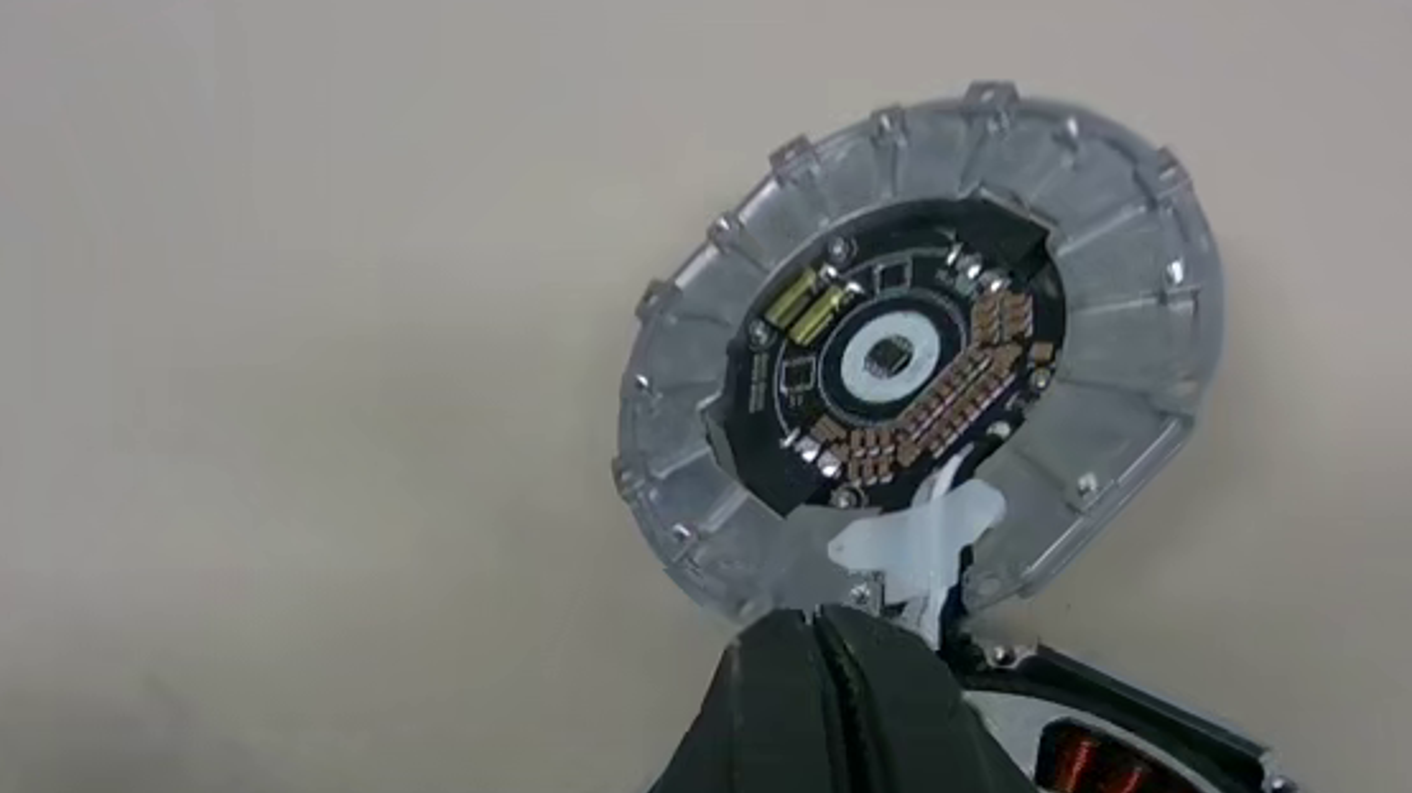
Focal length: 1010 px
Prompt: Does the lid measure less than 1.8 in from side to side?
Response: Nope

Prompt: Quick one: depth of the lid (inches)? Round it.
Response: Roughly 5 in

